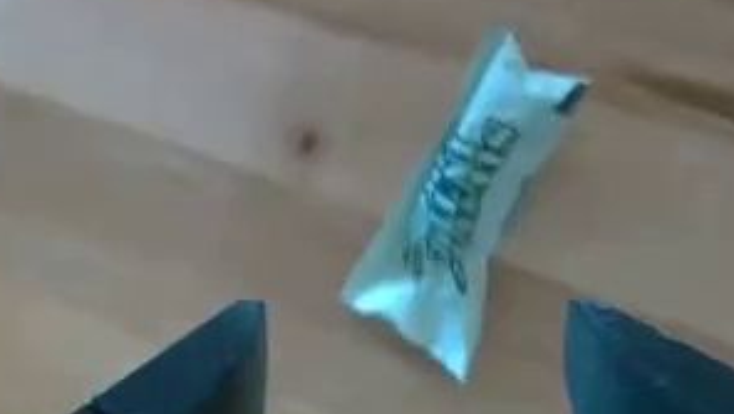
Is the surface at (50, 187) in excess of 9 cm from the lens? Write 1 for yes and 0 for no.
1

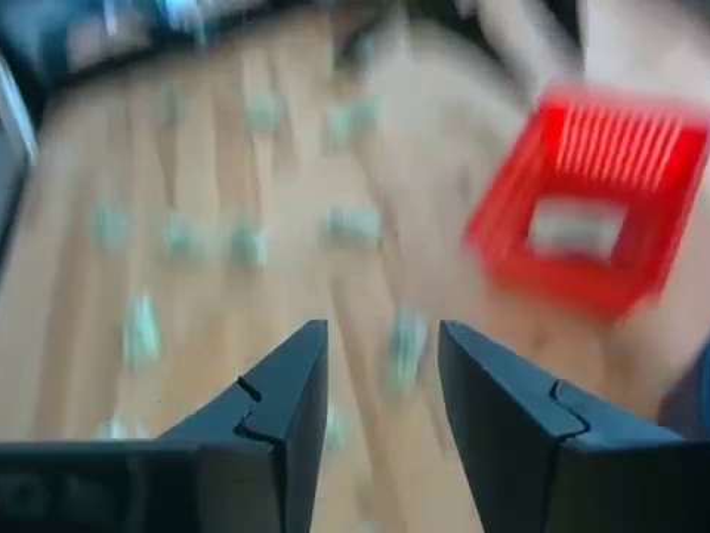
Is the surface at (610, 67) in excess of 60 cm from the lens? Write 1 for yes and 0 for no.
0

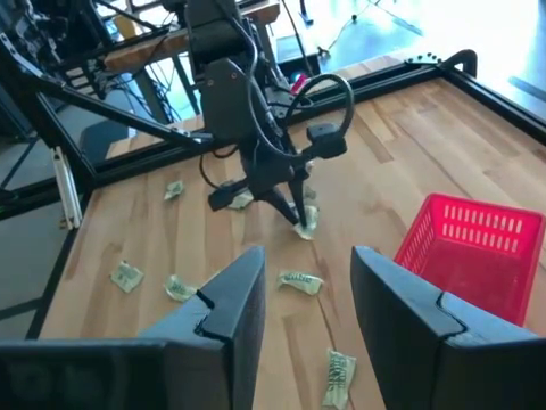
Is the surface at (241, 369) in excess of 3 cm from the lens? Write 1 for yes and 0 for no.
1

